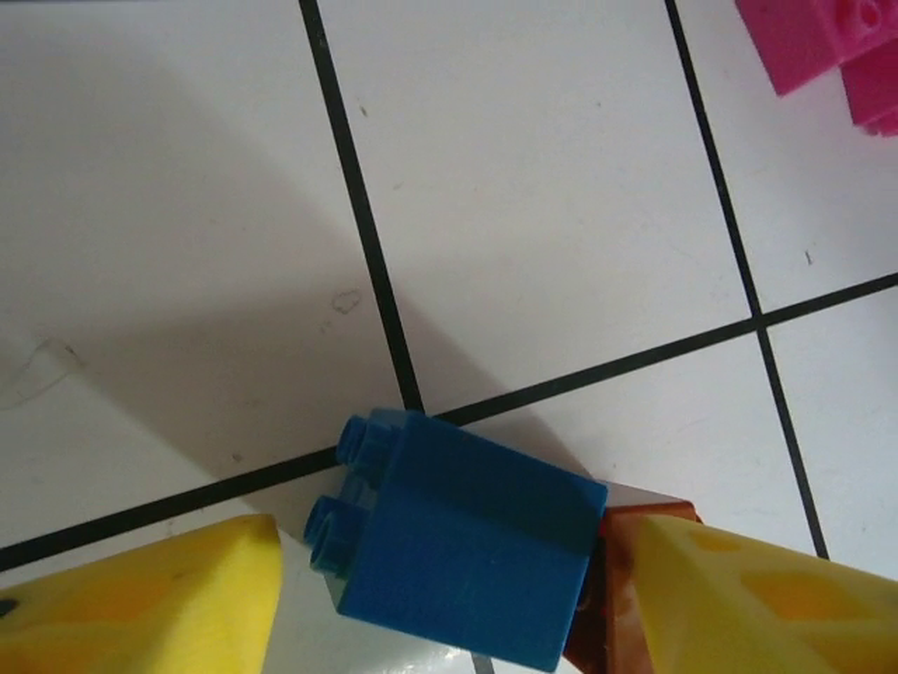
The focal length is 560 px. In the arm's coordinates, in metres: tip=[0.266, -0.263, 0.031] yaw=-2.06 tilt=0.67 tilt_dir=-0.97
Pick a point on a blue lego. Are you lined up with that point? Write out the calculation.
Blue lego: pixel (453, 539)
Spot straight below the gripper: (454, 542)
Offset right in the image: about -0.003 m
Offset up in the image: about 0.002 m
Image right, in the arm's axes = (cos(yaw), sin(yaw)) = (cos(-2.06), sin(-2.06)) = (-0.470, -0.883)
Image up, in the arm's axes = (-sin(yaw), cos(yaw)) = (0.883, -0.470)
Move = offset right * image right + offset up * image up = -0.003 * (-0.470, -0.883) + 0.002 * (0.883, -0.470) = (0.003, 0.002) m
New position = tip + move = (0.266, -0.263) + (0.003, 0.002) = (0.269, -0.261) m
Length of the move = sqrt(0.003^2 + 0.002^2) = 0.004 m
Lined up (within 0.02 m)? 0.004 < 0.02, so yes
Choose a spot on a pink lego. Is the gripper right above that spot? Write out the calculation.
Pink lego: pixel (803, 38)
Spot straight below the gripper: (454, 542)
Offset right in the image: about 0.105 m
Offset up in the image: about 0.123 m
Image right, in the arm's axes = (cos(yaw), sin(yaw)) = (cos(-2.06), sin(-2.06)) = (-0.470, -0.883)
Image up, in the arm's axes = (-sin(yaw), cos(yaw)) = (0.883, -0.470)
Move = offset right * image right + offset up * image up = 0.105 * (-0.470, -0.883) + 0.123 * (0.883, -0.470) = (0.059, -0.151) m
New position = tip + move = (0.266, -0.263) + (0.059, -0.151) = (0.325, -0.414) m
Length of the move = sqrt(0.059^2 + (-0.151)^2) = 0.162 m
Lined up (within 0.02 m)? 0.162 >= 0.02, so no
